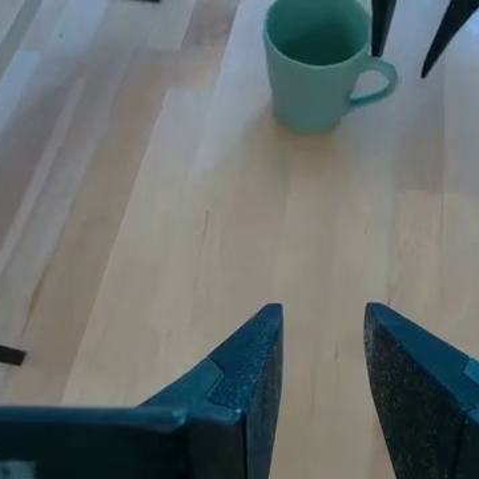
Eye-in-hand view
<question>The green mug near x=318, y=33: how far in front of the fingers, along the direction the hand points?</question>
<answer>0.33 m more.</answer>
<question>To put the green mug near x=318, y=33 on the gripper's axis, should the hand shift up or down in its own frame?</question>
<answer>Move the gripper up.</answer>
